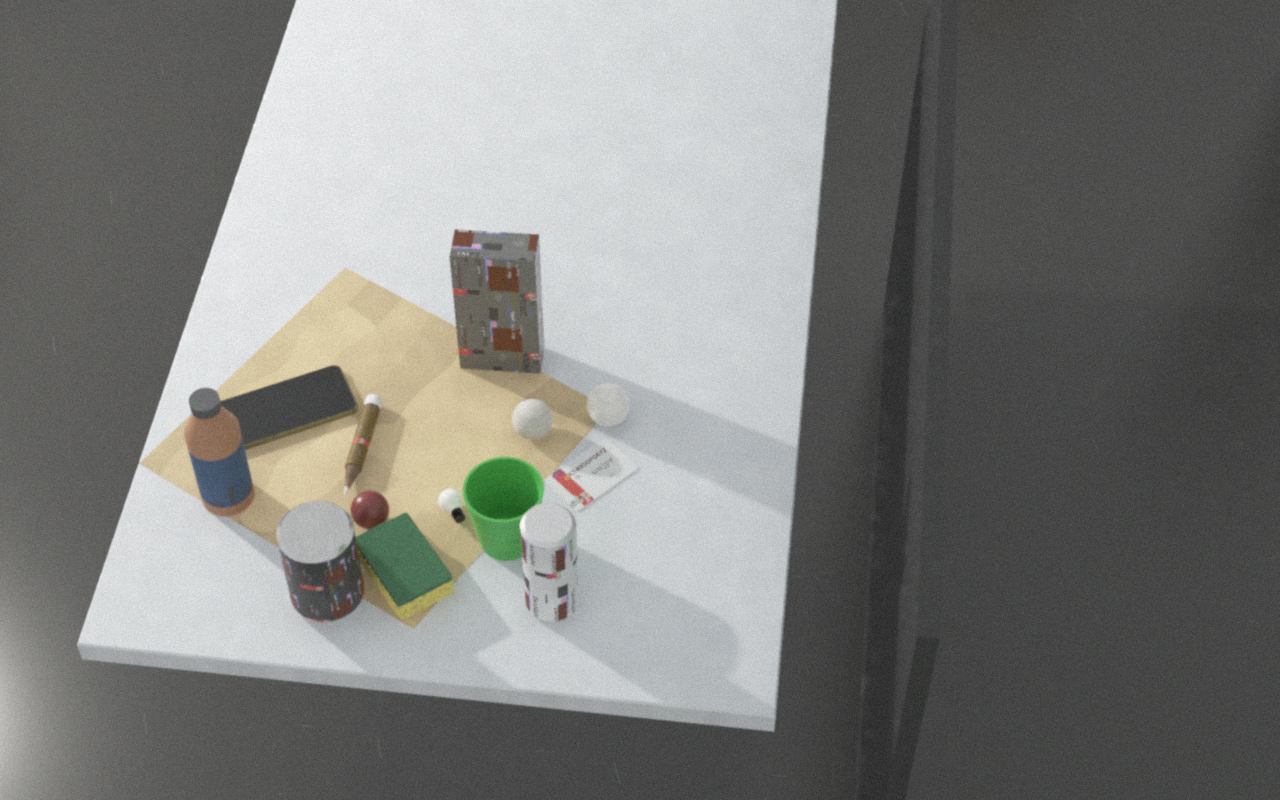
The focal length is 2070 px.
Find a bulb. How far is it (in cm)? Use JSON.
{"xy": [452, 504], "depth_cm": 210.9}
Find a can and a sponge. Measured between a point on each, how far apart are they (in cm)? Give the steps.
Can: pixel (550, 561), depth: about 195.8 cm
Sponge: pixel (404, 566), depth: about 204.8 cm
Gap across the image: about 14.9 cm
Depth gap = 204.8 - 195.8 = 9.0 cm
Straight-line distance = sqrt(gap across the image^2 + depth gap^2) = sqrt(14.9^2 + 9.0^2) = 17.4 cm
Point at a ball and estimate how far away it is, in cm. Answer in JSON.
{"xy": [608, 404], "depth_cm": 216.7}
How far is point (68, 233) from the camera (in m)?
3.26
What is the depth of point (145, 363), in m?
3.09
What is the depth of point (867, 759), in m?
2.42
